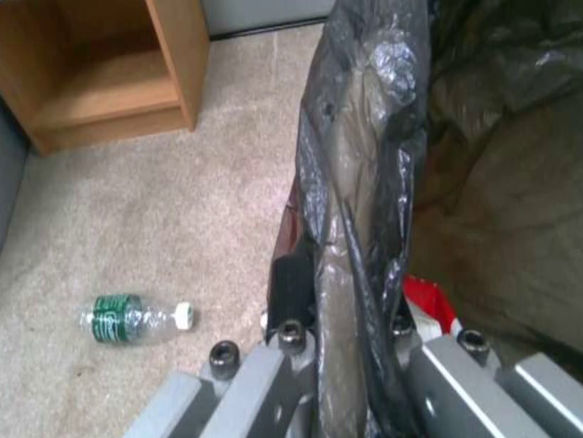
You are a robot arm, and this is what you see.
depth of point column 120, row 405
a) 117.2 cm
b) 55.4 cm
b
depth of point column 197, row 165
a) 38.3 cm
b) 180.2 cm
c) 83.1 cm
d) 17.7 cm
c
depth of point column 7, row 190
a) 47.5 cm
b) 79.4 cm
b
